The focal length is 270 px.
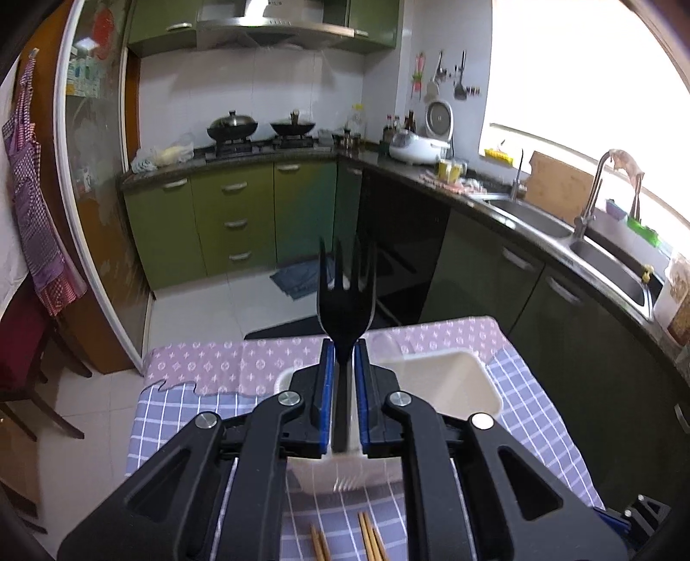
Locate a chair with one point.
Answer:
(26, 345)

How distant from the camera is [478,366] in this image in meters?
0.17

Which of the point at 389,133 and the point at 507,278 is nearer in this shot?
the point at 507,278

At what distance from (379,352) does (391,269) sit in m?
0.98

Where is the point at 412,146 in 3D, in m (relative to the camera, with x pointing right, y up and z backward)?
(0.371, 0.718, -1.240)

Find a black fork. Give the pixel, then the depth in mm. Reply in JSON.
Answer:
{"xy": [345, 297], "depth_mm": 115}

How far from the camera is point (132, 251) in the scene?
1181mm

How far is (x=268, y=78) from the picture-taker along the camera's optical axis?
4.730ft

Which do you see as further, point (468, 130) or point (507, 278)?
point (468, 130)

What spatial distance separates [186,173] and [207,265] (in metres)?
0.60

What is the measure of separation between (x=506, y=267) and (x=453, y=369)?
0.71m

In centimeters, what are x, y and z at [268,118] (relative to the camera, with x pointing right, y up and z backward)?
(-54.7, 120.0, -162.3)

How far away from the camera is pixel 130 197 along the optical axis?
3.397 ft

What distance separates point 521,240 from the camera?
2.143 ft

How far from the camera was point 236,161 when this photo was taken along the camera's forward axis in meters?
1.24

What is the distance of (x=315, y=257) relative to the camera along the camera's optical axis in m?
1.90

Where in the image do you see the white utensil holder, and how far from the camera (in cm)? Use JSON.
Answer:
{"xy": [448, 380], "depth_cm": 18.7}

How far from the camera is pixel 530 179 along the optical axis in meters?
0.96

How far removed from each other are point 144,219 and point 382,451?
5.253ft

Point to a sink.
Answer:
(601,258)

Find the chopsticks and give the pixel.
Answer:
(369, 535)

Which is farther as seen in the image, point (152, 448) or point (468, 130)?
point (468, 130)
